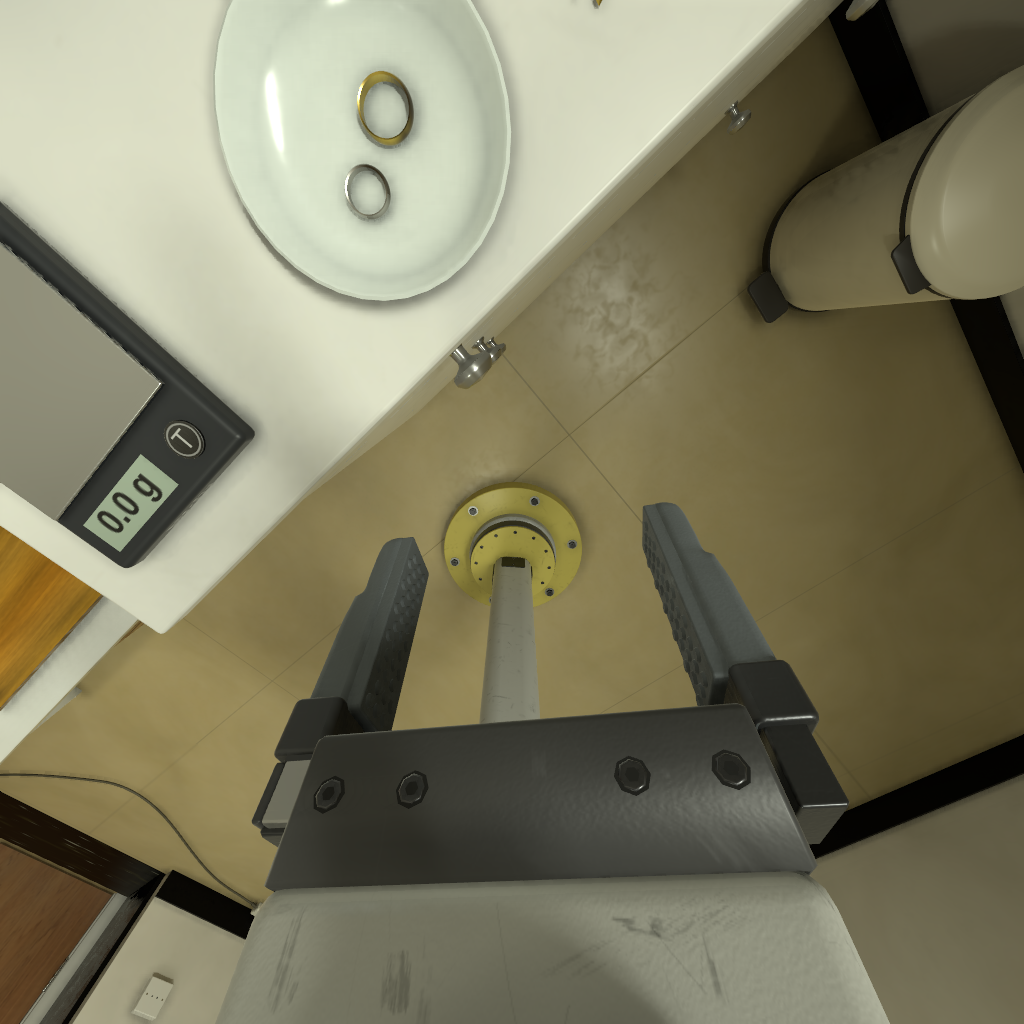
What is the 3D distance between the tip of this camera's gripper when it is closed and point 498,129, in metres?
0.147

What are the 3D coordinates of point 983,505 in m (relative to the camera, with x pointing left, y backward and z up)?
(-1.212, -1.070, 0.017)

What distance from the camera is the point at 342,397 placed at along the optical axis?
20.0 cm

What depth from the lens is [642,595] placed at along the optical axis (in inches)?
46.69

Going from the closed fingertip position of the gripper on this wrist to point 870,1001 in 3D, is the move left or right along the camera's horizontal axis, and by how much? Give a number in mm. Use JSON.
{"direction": "right", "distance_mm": 28}

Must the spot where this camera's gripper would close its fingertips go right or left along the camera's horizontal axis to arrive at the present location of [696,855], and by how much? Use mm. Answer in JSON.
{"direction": "right", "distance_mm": 17}

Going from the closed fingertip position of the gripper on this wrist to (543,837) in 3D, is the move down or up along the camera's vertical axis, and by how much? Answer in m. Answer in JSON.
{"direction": "down", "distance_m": 0.033}

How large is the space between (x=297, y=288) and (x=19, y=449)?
5.92 inches

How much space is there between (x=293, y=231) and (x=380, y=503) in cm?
95.8

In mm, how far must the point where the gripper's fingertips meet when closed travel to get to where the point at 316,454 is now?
138

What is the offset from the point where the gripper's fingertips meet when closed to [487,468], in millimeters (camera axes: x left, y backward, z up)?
(67, -915, 118)

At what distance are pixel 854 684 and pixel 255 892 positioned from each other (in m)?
2.484

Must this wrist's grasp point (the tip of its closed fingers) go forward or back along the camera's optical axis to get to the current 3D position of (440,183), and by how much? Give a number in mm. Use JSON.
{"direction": "forward", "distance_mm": 34}

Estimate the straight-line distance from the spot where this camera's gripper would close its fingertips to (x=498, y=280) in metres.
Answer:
0.121

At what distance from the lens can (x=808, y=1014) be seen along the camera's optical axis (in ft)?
0.126

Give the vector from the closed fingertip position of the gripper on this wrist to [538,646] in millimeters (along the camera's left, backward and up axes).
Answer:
(-75, -1130, -398)

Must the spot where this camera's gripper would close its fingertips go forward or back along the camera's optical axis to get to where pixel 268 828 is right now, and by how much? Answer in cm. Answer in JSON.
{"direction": "back", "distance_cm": 6.0}

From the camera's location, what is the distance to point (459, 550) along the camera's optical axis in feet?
3.556

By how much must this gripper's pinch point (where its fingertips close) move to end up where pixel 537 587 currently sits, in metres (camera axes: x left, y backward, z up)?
(-0.059, -0.920, -0.181)

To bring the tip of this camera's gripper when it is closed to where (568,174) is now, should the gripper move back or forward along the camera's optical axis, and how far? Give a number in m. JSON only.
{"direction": "forward", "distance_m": 0.036}
